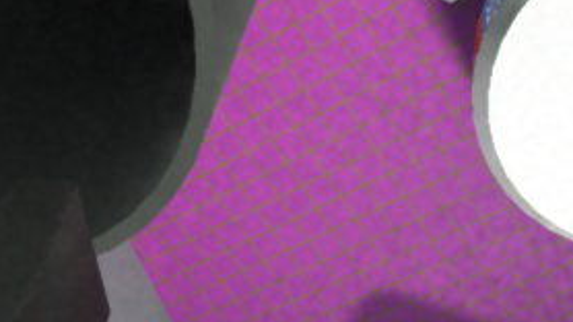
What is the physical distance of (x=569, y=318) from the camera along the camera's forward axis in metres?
0.259

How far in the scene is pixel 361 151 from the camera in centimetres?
24.9

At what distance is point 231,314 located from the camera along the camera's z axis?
285mm

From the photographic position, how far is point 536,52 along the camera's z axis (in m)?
0.190

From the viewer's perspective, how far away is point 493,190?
0.246m

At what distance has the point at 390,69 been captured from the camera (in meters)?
0.237

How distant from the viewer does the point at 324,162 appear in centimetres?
25.3
